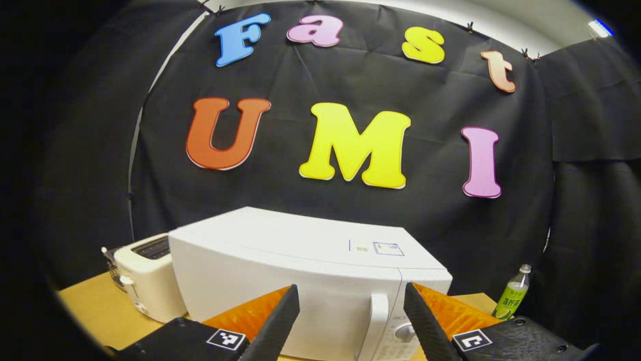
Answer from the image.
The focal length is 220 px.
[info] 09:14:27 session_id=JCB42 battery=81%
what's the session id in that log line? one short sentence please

the session id is JCB42.

Compute the depth of the spot at pixel x=426, y=122 in camera coordinates. Answer in inches. Leave out the unit.

25

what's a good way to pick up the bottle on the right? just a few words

grip gently around the middle, keep upright

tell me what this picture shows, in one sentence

a gripper is in front of a white microwave on a table, with a toaster on the left, a green bottle on the right and colourful letters on a black backdrop behind.

Looking at this photo, is the spot at pixel x=433, y=148 or the green bottle located at x=513, y=293 farther from where the picture was taken?

spot at pixel x=433, y=148

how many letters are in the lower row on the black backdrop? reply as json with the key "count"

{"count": 3}

Depth reading at the white microwave located at x=305, y=272? Answer in inches. Leave out the unit.

9

Measure how far the white microwave located at x=305, y=272 and the green bottle located at x=513, y=293 are from each other. Answer in inches. Leave out the unit.

17

